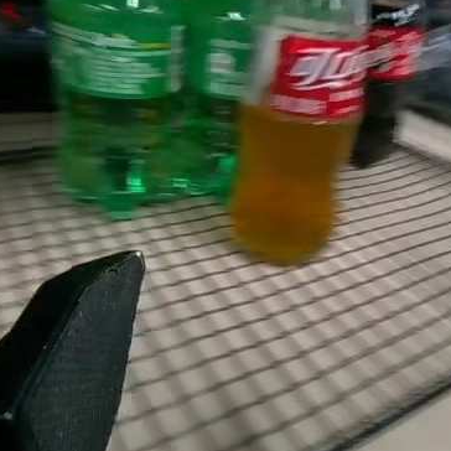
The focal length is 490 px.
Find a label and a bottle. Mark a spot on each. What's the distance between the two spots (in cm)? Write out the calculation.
Label: pixel (317, 83), depth ≈ 20.3 cm
Bottle: pixel (301, 107), depth ≈ 21.0 cm
Gap in the image plane ≈ 1.0 cm
Depth gap = 21.0 - 20.3 = 0.7 cm
Distance = sqrt(gap in the image plane^2 + depth gap^2) = sqrt(1.0^2 + 0.7^2) = 1.2 cm
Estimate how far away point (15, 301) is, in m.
0.195
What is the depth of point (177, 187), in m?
0.270
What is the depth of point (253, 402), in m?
0.163
